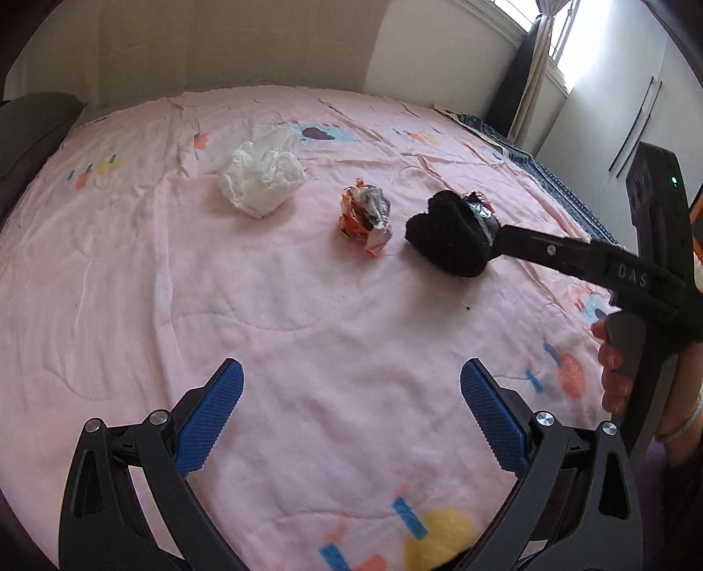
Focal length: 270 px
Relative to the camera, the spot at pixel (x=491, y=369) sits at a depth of 17 cm.
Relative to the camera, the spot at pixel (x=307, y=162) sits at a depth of 30 cm.
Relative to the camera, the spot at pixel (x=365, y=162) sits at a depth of 33 cm.
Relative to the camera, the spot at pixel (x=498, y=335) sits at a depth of 19 cm.
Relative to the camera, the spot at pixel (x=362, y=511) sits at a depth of 10 cm.
